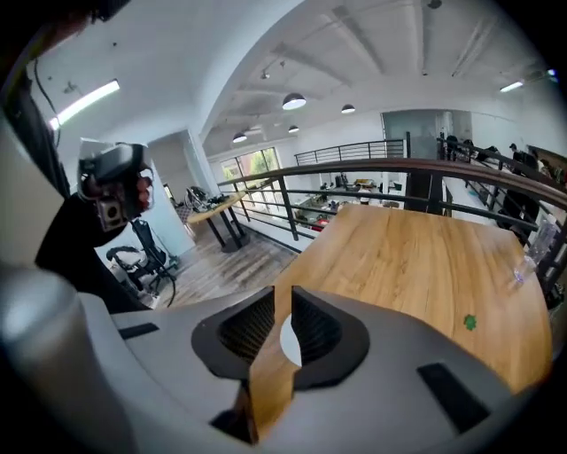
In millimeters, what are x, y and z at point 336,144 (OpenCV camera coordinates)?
(2172, -3231, 4829)

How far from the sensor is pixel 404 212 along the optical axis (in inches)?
19.45

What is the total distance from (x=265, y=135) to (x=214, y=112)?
3.828m

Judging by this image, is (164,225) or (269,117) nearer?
(164,225)

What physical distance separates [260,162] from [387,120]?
17.983 ft

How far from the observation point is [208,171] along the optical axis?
2305 millimetres

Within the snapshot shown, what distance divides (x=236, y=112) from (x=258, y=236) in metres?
3.996

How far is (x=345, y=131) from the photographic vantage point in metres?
4.255

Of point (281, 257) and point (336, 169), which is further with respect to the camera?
point (281, 257)

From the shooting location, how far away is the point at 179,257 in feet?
7.245

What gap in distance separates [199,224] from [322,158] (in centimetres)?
554.3

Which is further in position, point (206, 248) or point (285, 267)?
point (206, 248)

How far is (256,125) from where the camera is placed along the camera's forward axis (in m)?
4.418

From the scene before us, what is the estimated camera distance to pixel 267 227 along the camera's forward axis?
210.9cm

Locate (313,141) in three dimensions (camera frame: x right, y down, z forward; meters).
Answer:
(1.355, -3.731, 5.445)

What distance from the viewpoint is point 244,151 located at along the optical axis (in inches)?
189.81

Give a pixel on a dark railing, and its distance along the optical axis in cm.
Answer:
[371, 168], 66.2 cm

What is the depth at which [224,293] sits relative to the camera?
1.331m
